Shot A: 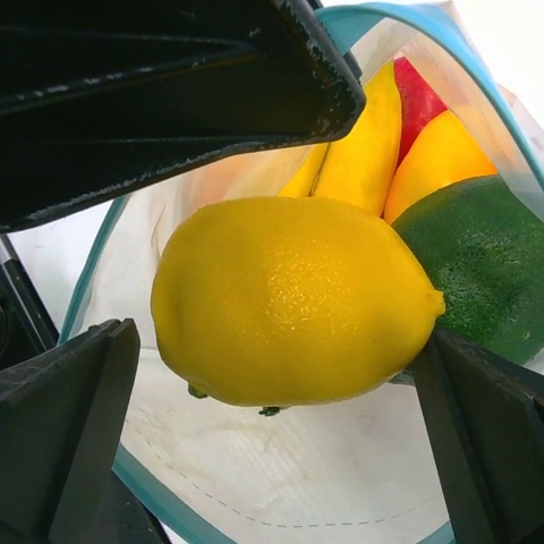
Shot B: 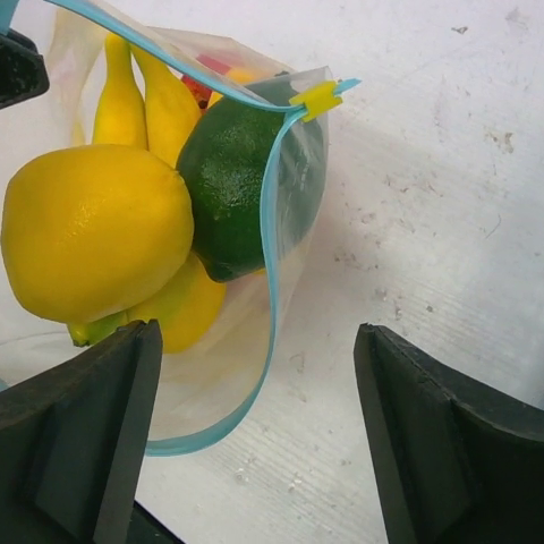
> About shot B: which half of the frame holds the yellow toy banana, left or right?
Left
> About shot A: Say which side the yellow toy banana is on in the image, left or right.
Right
